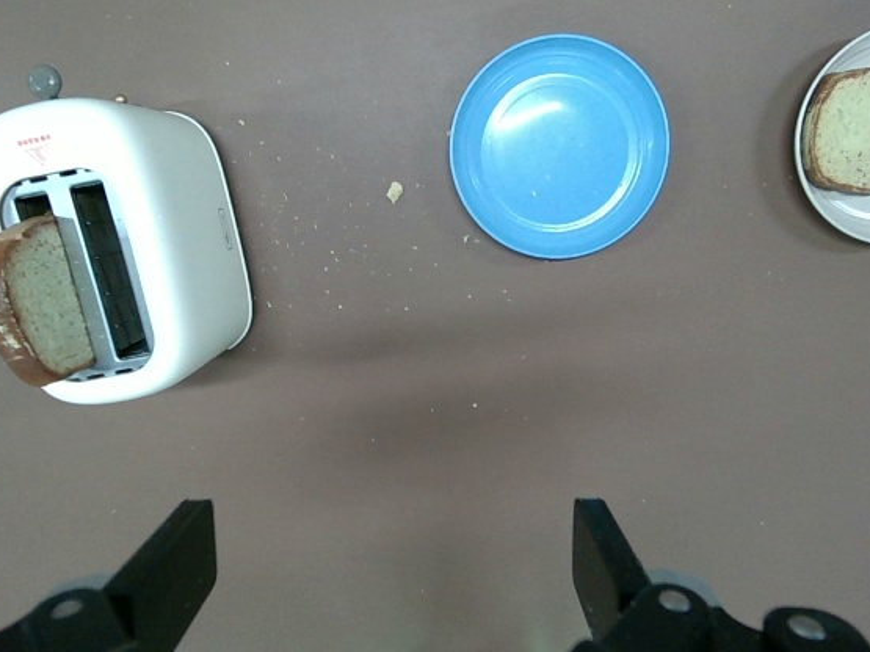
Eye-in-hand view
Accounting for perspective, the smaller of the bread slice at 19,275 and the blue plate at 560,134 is the bread slice.
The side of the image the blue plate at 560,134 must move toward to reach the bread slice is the left.
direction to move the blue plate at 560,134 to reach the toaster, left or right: left
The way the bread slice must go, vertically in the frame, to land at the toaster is up.
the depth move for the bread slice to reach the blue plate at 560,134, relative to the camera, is farther
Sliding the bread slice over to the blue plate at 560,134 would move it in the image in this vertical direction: up.
